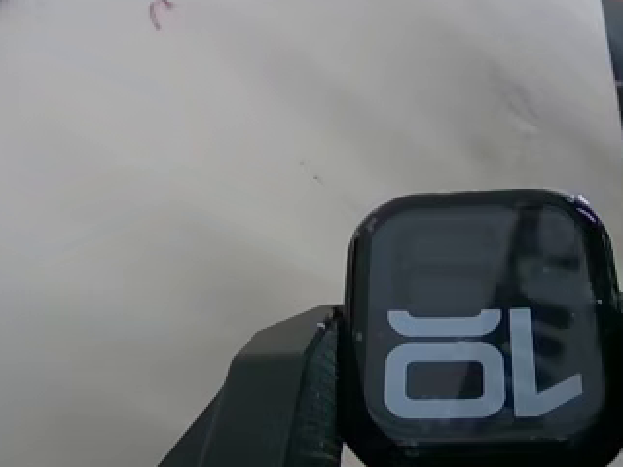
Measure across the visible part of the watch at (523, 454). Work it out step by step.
Actual size ~ 2.8 cm
Opposite edges: (357, 454), (616, 454)
Size in pixels = 616 - 357 = 259 px
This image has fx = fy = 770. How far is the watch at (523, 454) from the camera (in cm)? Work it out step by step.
Depth = focal length * actual size / size in pixels = 770 * 2.8 / 259 = 8.3 cm
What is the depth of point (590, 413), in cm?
8.4
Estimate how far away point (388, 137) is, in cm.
24.0
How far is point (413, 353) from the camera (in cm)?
9.0
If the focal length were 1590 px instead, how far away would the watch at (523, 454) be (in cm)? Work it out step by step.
Depth = focal length * actual size / size in pixels = 1590 * 2.8 / 259 = 17.2 cm
